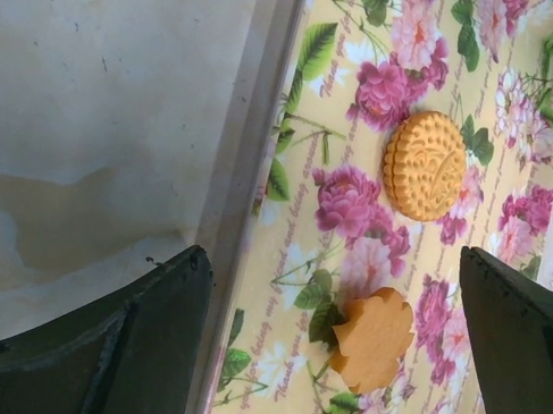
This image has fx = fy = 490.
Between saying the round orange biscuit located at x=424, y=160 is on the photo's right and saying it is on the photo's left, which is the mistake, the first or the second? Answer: the second
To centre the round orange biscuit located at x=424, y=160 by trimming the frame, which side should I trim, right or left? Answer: left
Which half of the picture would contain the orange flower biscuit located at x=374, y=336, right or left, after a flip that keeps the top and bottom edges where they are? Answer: left
